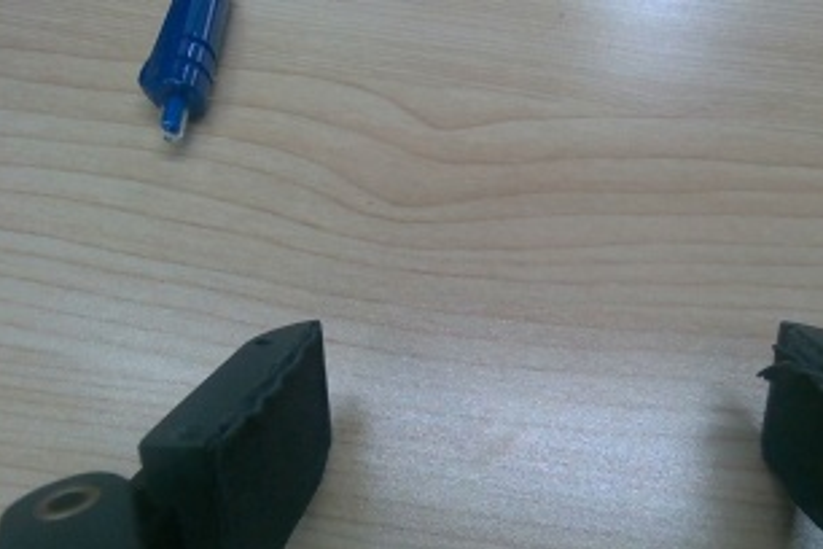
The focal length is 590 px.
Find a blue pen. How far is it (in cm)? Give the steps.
Location: (178, 74)
Endpoints: (149, 60), (214, 74)
Size in the image = sqrt((214 - 149)^2 + (74 - 60)^2) = 66 px
Physical size: about 1.5 cm
Depth = focal length * physical size / size in the image = 590 * 1.5 / 66 = 13.4 cm
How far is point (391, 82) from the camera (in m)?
0.15
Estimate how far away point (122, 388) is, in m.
0.11
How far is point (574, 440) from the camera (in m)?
0.10
